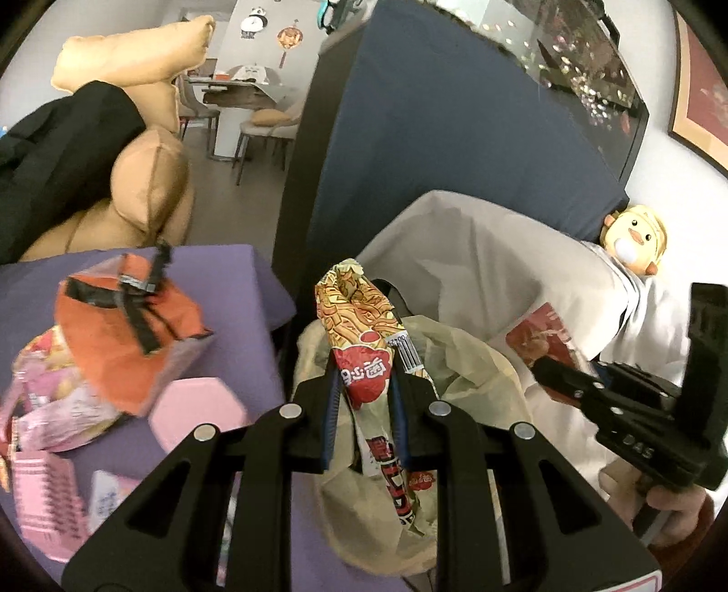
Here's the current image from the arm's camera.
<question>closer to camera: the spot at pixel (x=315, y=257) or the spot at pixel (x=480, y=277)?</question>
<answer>the spot at pixel (x=480, y=277)</answer>
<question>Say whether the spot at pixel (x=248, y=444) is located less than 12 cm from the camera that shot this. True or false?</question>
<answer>true</answer>
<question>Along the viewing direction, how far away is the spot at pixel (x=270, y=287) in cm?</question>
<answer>39.3 cm</answer>
